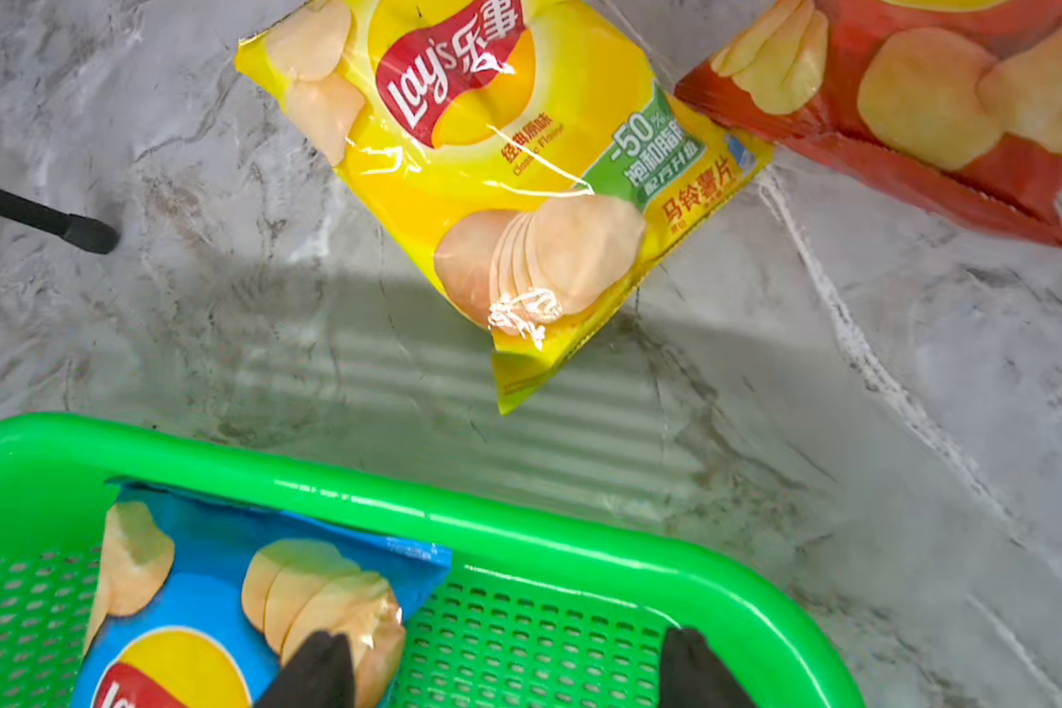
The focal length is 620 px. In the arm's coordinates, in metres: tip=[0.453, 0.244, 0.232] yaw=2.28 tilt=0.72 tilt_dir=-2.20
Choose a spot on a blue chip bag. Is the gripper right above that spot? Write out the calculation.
Blue chip bag: pixel (222, 578)
Going straight down, the gripper lands at: (580, 558)
Error right in the image ≈ -0.146 m
Error up in the image ≈ -0.013 m
Image right, in the arm's axes = (cos(yaw), sin(yaw)) = (cos(2.28), sin(2.28)) = (-0.651, 0.759)
Image up, in the arm's axes = (-sin(yaw), cos(yaw)) = (-0.759, -0.651)
Move = error right · image right + error up · image up = -0.146 · (-0.651, 0.759) + (-0.013) · (-0.759, -0.651) = (0.105, -0.102) m
Target = tip + move = (0.453, 0.244) + (0.105, -0.102) = (0.558, 0.142) m
Length of the move = √(0.105² + (-0.102)²) = 0.146 m
Lined up (within 0.02 m)? 0.146 ≥ 0.02, so no
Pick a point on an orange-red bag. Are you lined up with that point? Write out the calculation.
Orange-red bag: pixel (960, 59)
Going straight down, the gripper lands at: (580, 558)
Error right in the image ≈ 0.128 m
Error up in the image ≈ 0.147 m
Image right, in the arm's axes = (cos(yaw), sin(yaw)) = (cos(2.28), sin(2.28)) = (-0.651, 0.759)
Image up, in the arm's axes = (-sin(yaw), cos(yaw)) = (-0.759, -0.651)
Move = error right · image right + error up · image up = 0.128 · (-0.651, 0.759) + 0.147 · (-0.759, -0.651) = (-0.195, 0.001) m
Target = tip + move = (0.453, 0.244) + (-0.195, 0.001) = (0.258, 0.245) m
Length of the move = √((-0.195)² + 0.001²) = 0.195 m
Lined up (within 0.02 m)? 0.195 ≥ 0.02, so no
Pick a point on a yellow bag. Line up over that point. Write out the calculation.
Yellow bag: pixel (484, 109)
Going straight down, the gripper lands at: (580, 558)
Error right in the image ≈ -0.037 m
Error up in the image ≈ 0.164 m
Image right, in the arm's axes = (cos(yaw), sin(yaw)) = (cos(2.28), sin(2.28)) = (-0.651, 0.759)
Image up, in the arm's axes = (-sin(yaw), cos(yaw)) = (-0.759, -0.651)
Move = error right · image right + error up · image up = -0.037 · (-0.651, 0.759) + 0.164 · (-0.759, -0.651) = (-0.100, -0.135) m
Target = tip + move = (0.453, 0.244) + (-0.100, -0.135) = (0.353, 0.109) m
Length of the move = √((-0.100)² + (-0.135)²) = 0.168 m
Lined up before the move (within 0.02 m)? 0.168 ≥ 0.02, so no
